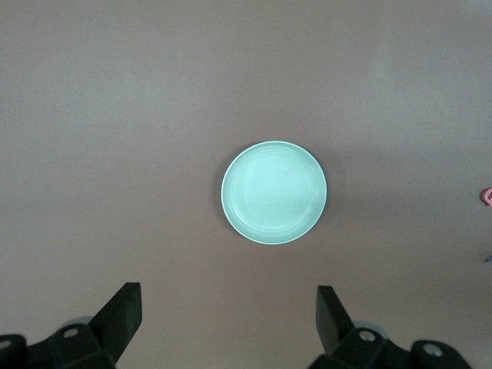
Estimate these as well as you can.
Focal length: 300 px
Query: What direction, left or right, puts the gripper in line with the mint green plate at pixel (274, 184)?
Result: right
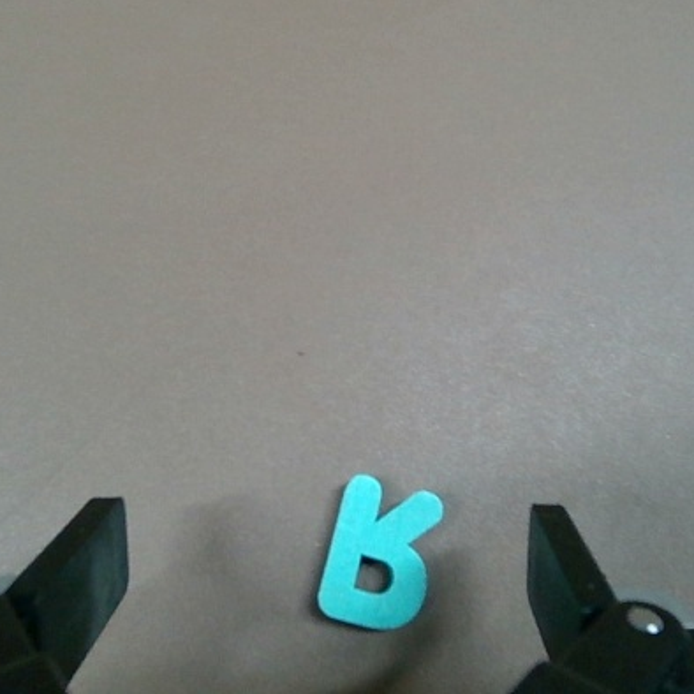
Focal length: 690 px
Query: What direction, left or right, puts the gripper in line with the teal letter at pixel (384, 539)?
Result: right
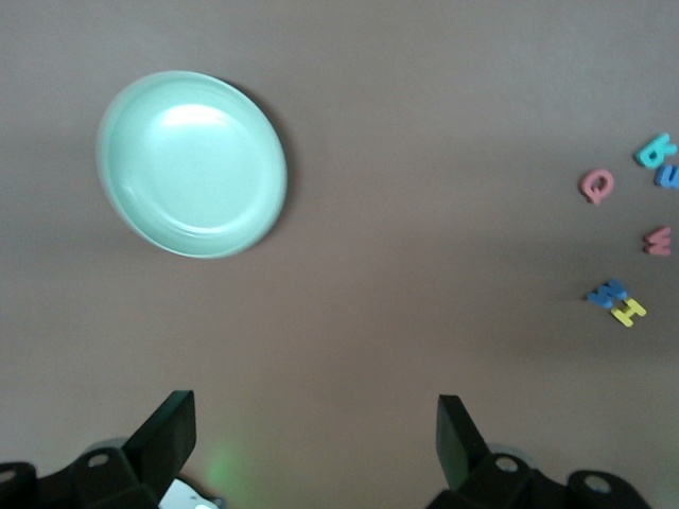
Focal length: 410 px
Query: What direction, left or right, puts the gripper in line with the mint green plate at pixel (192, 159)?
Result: left
